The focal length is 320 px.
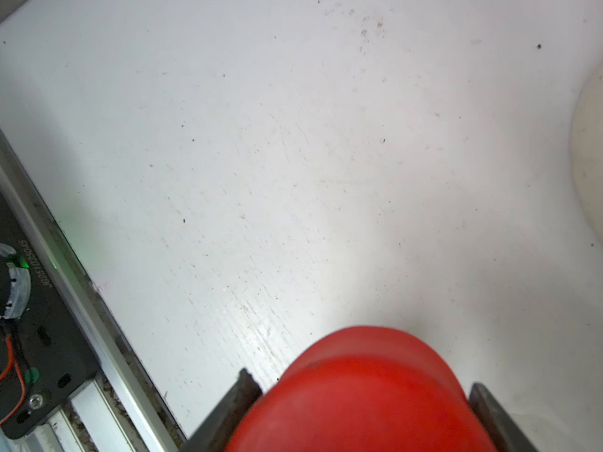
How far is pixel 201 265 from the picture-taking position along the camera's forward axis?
263mm

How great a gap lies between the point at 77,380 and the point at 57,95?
22.2 centimetres

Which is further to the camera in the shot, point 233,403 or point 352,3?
point 352,3

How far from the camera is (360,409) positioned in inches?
2.60

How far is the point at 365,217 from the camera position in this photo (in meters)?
0.238

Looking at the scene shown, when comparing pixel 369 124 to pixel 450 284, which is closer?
pixel 450 284

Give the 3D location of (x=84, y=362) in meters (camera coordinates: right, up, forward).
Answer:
(-0.153, -0.092, 0.265)

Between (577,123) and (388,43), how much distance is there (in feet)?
0.524

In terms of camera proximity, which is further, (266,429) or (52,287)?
(52,287)

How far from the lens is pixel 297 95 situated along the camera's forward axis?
26.6 centimetres

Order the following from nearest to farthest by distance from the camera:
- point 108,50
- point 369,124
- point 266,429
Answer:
point 266,429
point 369,124
point 108,50

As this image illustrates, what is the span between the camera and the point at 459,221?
220mm

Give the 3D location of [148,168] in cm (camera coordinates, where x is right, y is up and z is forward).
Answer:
(-12.0, 4.4, 28.6)

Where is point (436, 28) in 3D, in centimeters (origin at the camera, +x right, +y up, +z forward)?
(11.4, 15.6, 24.7)

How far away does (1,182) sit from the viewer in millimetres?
313

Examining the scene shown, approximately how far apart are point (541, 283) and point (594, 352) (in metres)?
0.055

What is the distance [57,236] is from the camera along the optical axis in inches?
11.73

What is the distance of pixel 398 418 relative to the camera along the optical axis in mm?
64

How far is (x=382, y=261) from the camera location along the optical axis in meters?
0.230

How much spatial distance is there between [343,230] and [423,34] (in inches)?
6.65

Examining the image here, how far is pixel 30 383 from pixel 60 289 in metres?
0.062

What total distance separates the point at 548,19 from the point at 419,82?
0.394ft

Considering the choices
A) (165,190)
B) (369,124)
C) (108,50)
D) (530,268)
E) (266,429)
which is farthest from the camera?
(108,50)
